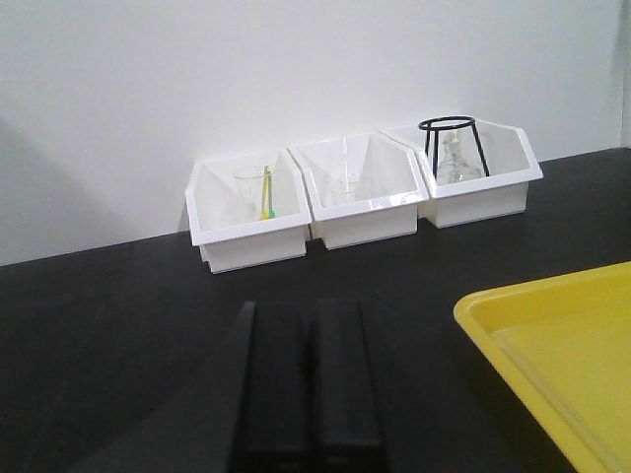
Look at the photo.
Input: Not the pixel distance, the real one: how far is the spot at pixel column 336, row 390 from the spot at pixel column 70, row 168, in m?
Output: Close to 0.795 m.
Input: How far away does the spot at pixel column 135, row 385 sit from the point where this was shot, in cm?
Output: 44.6 cm from the camera.
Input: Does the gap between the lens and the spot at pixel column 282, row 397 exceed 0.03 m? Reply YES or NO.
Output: YES
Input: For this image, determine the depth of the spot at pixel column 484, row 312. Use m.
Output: Roughly 0.429 m.
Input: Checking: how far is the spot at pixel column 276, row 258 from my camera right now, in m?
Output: Maybe 0.651 m.
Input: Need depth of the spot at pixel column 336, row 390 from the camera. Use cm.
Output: Its depth is about 8.2 cm.
